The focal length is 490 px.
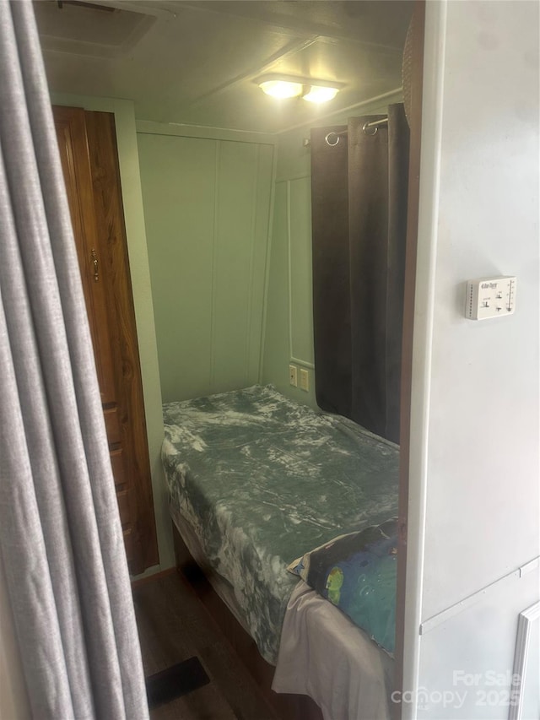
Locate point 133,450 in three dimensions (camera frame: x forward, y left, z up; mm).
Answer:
(2270, 627, -415)

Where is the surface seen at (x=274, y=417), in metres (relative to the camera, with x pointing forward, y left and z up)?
(2.64, -0.02, -0.31)

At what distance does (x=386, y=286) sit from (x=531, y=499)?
3.53 ft

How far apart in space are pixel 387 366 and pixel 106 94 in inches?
61.1

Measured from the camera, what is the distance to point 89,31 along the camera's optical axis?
1.35 m

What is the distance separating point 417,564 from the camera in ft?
3.37

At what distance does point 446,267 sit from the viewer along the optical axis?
923 millimetres

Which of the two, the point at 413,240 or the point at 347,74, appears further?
the point at 347,74

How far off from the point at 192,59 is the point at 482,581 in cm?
167

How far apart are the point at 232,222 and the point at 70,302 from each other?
7.20 ft

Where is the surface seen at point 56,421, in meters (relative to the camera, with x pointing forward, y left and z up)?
(0.68, 0.29, -0.08)

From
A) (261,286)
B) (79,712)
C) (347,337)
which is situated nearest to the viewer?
(79,712)

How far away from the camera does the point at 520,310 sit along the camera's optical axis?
3.58 feet

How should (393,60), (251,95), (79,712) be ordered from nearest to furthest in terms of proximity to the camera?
(79,712), (393,60), (251,95)

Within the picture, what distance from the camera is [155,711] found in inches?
70.4

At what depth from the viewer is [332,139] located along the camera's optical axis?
2.22m

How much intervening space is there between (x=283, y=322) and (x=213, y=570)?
144cm

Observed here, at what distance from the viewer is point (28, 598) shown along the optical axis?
26.7 inches

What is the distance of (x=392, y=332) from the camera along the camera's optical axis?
2.00 m

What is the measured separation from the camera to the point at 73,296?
26.7 inches

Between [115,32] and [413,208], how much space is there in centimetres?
104

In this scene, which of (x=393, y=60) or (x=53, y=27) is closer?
(x=53, y=27)

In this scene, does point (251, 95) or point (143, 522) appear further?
point (143, 522)
